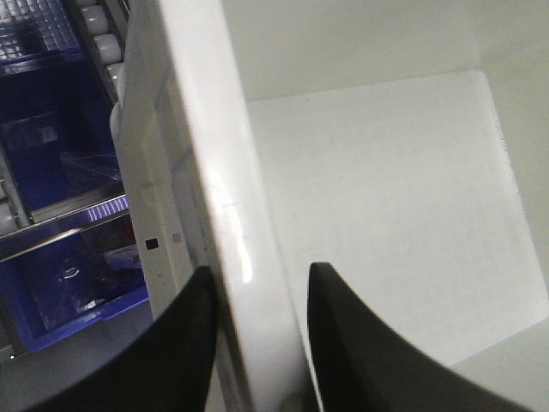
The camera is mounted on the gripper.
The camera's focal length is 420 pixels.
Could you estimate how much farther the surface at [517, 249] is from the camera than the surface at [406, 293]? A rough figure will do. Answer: 56 millimetres
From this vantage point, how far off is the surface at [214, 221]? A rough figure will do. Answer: 99 millimetres
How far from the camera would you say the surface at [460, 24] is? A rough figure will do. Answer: 305 millimetres
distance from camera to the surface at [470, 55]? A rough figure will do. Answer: 368 millimetres
